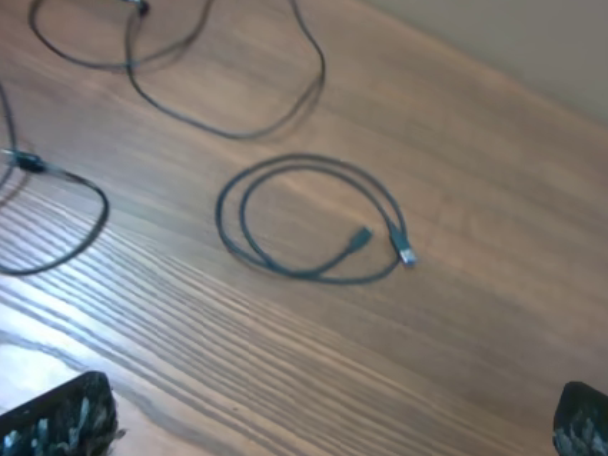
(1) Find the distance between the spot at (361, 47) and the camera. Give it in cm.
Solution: Approximately 63 centimetres
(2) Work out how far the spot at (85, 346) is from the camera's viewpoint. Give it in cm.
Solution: Approximately 36 centimetres
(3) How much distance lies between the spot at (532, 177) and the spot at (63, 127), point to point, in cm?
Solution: Approximately 53 centimetres
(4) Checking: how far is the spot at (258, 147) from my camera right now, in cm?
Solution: Approximately 49 centimetres
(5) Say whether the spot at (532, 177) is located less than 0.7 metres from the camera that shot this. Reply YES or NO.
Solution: YES
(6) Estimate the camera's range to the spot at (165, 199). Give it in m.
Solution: Approximately 0.44 metres
